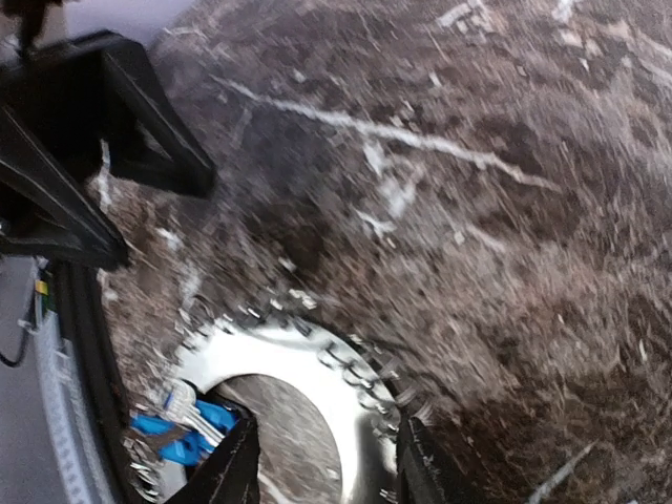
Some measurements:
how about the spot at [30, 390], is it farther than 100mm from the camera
Yes.
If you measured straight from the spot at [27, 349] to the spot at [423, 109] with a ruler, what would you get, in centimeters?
Somewhere around 43cm.
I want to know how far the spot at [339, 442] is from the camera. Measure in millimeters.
Looks like 128mm.
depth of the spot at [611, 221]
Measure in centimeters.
Depth: 11cm.
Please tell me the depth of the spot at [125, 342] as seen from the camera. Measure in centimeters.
The depth is 21cm.
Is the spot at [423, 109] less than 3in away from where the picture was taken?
No.
